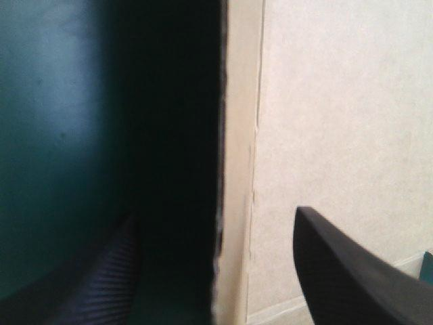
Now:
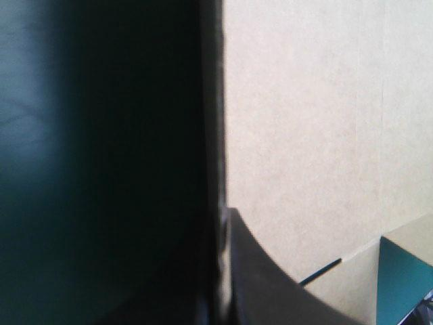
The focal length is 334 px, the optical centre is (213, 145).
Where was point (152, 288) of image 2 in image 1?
on the gripper
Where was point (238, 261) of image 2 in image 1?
on the gripper
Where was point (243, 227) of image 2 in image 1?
on the gripper
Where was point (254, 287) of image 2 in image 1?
on the gripper
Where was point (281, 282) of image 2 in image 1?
on the gripper
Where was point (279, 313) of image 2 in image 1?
on the gripper
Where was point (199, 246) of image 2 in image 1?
on the gripper
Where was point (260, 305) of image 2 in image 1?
on the gripper
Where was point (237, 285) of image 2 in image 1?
on the gripper
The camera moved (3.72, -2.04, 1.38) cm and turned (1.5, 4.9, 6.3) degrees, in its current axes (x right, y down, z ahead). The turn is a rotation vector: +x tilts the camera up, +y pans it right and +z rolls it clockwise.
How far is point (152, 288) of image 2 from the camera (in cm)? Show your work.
Same point in image 1: it moves with the camera, so can't triangulate
Depth by eye: about 7.1 cm
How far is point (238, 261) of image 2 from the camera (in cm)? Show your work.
Same point in image 1: it moves with the camera, so can't triangulate
Depth by eye: about 8.2 cm
